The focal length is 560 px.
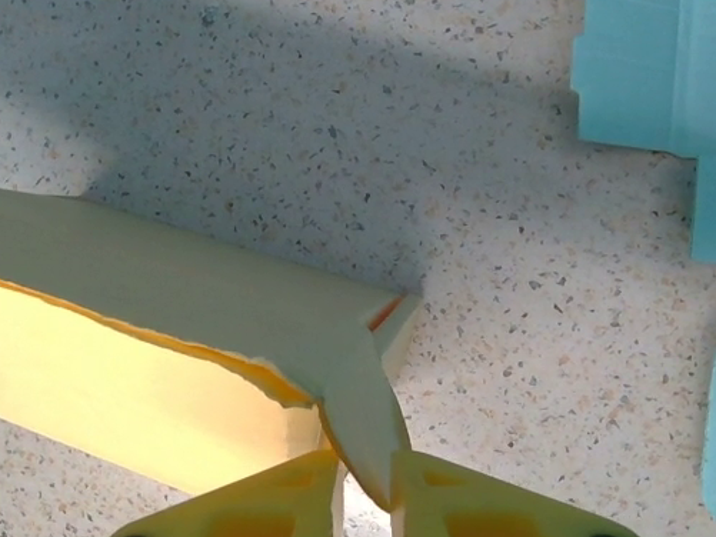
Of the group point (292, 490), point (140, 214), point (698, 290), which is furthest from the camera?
point (140, 214)

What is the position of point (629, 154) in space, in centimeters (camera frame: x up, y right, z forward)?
(4.1, 9.8, 20.1)

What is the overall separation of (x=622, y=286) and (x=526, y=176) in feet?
0.174

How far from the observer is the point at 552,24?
0.674 ft

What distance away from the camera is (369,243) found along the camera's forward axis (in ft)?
0.720

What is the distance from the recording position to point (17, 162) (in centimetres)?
24.8

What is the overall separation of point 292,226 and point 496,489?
163 mm

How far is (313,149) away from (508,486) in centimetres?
17.0

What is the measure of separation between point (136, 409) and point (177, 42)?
6.83 inches

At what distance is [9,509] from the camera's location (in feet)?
0.826

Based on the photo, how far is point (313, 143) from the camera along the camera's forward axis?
223 mm

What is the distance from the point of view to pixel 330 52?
0.221 m

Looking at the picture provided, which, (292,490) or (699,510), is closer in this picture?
(292,490)

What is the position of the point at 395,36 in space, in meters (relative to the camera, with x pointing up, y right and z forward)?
(0.090, 0.014, 0.216)

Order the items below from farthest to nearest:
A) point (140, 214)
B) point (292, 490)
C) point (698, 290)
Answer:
point (140, 214) → point (698, 290) → point (292, 490)

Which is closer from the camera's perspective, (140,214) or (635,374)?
(635,374)

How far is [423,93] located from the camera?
0.214 meters

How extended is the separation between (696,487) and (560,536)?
17.6 centimetres

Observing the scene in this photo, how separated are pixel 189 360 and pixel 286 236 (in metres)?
0.128

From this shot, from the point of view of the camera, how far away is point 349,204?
22.1 cm

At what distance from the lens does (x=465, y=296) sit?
213 mm

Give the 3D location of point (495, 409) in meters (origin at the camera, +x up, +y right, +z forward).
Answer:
(-0.053, 0.052, 0.212)

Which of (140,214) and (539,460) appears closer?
(539,460)
